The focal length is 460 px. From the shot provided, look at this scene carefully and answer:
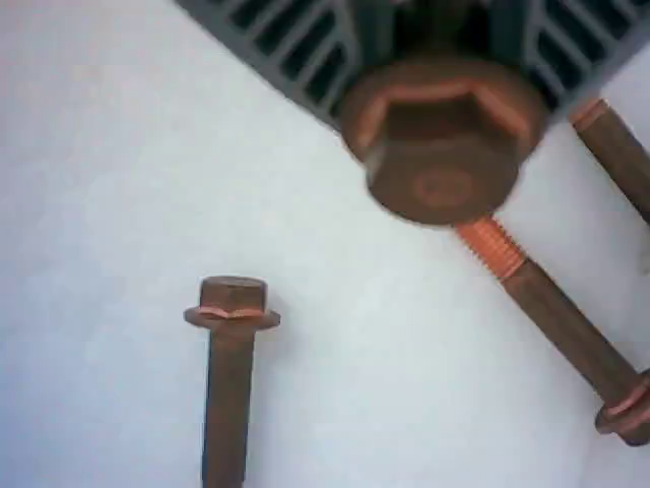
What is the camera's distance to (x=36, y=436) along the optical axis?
238 mm

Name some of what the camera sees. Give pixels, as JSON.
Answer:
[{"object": "copper bolt", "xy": [442, 141]}]

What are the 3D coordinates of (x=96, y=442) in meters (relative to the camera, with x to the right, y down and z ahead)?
(-0.116, 0.101, 0.234)

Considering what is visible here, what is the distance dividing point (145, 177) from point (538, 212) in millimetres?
196

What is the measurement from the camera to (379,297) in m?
0.222

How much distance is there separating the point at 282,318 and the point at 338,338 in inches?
1.15

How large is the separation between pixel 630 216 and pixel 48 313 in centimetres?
29.1

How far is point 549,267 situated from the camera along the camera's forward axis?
213 millimetres

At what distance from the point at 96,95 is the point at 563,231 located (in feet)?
0.809

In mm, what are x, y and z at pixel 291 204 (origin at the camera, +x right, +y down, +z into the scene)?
(-17, -20, 231)

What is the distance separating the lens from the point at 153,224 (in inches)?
9.41

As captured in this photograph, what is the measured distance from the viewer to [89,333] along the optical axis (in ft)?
0.784

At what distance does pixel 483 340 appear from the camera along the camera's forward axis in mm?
215

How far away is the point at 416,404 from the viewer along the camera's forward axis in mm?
217

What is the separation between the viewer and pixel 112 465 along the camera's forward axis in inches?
9.14
